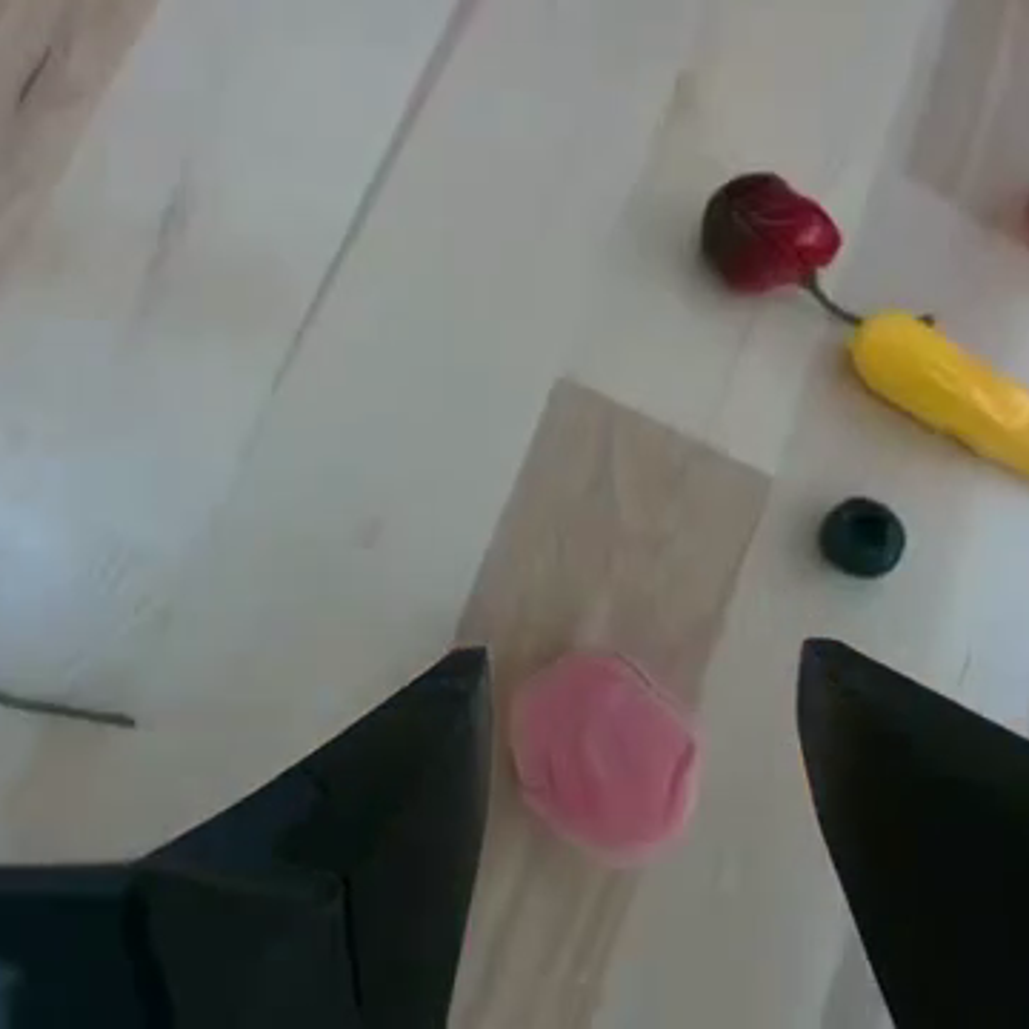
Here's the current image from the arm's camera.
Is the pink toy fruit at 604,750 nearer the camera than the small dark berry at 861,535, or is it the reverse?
the pink toy fruit
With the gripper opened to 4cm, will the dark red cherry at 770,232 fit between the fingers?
yes
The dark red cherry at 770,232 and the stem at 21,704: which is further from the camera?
the dark red cherry
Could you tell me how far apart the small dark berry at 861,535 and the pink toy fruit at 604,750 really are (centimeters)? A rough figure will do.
7cm
